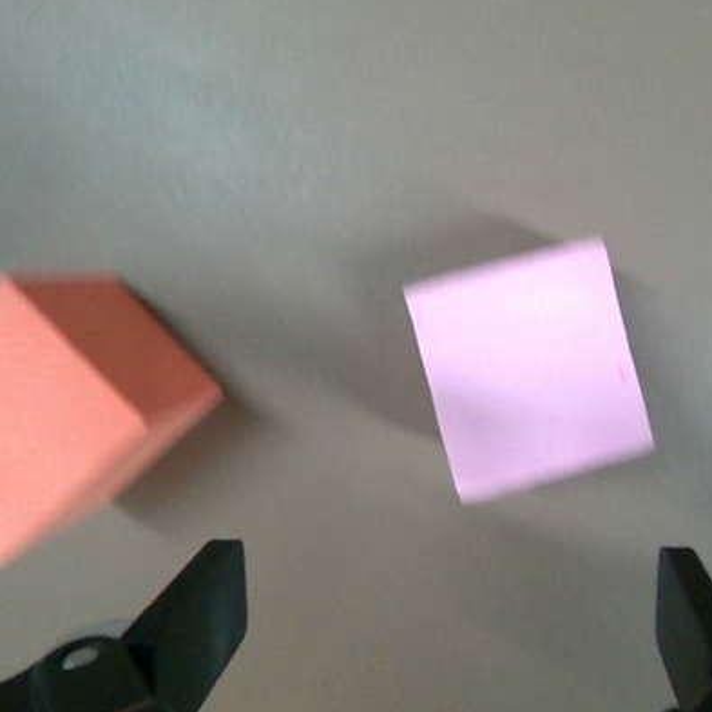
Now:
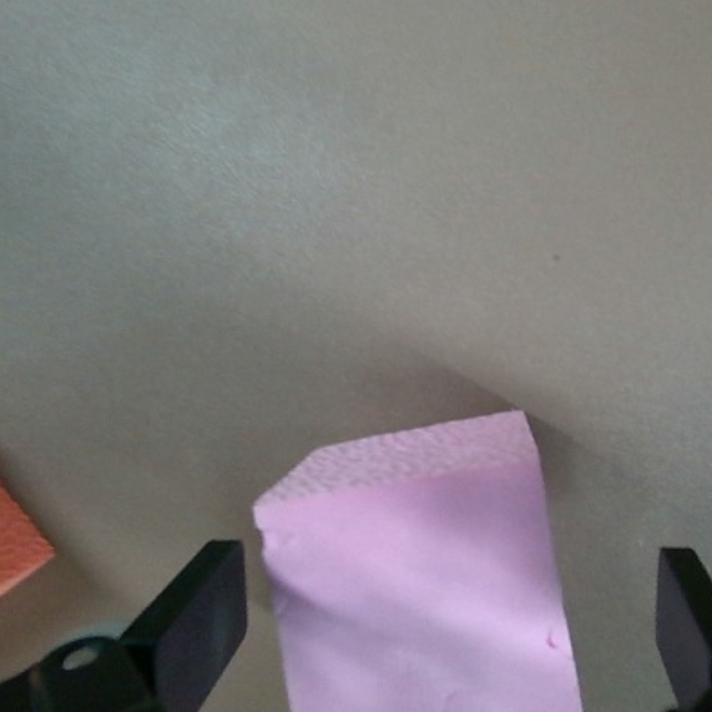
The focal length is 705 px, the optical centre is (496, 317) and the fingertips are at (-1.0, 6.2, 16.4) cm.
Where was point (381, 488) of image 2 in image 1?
[493, 276]
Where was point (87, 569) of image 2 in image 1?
[252, 404]
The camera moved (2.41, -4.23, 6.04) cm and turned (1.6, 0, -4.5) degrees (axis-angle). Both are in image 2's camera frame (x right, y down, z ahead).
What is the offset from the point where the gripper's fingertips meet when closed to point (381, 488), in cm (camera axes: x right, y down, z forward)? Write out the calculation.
In image 1: (493, 276)
Lens distortion: small
Without the rotation = (493, 276) rotated by (-1.6, 0, 4.5) degrees = (495, 296)
Disparity in y = 296 - 488 = -192 px
Pixels from centre = 296 - 317 = -21 px
Depth = (focal length × move down - pixels from centre × move ahead) / disparity = (705 × (-4.23) - (-21) × 6.04) / (-192) = (-2982.15 - (-126.84)) / (-192) = -2855.31 / (-192) = 14.9 cm
Right of the camera = (x - centre x) × depth / focal length = (381 - 496) × 14.9 / 705 = -2.4 cm
Down from the camera = (y - centre y) × depth / focal length = (488 - 317) × 14.9 / 705 = 3.6 cm
Offset = (right, down, depth) - fingertips = (-2.4, 3.6, 14.9) - (-1.0, 6.2, 16.4) = (-1.4, -2.6, -1.5) cm
Between the fingers? no
